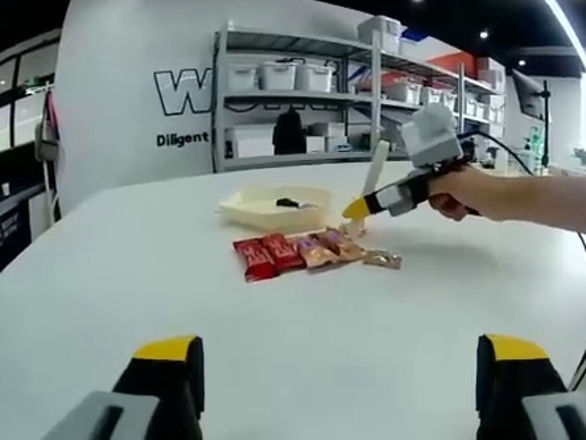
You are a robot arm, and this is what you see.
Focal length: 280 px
1. Which has the lower depth value, the point at column 399, row 42 or the white round table at column 333, row 323?
The white round table at column 333, row 323 is closest.
2. What's the depth to the point at column 203, row 142, in metres?
2.46 metres from the camera.
3. How far back from the lens is the point at column 269, row 1, in metres?
About 2.20 metres from the camera.
4. The point at column 346, row 83 closer than 6 metres to the lens? Yes or no?
Yes
